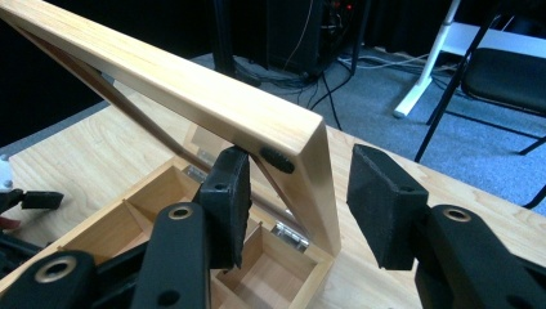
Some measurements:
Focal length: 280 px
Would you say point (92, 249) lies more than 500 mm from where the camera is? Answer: Nope.
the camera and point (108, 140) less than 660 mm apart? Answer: Yep.
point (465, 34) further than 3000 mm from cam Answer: Nope.
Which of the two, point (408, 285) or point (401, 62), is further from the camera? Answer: point (401, 62)
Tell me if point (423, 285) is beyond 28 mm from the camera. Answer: Yep.
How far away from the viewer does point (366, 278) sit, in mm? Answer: 320
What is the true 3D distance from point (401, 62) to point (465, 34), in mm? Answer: 435
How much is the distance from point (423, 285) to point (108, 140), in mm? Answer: 529
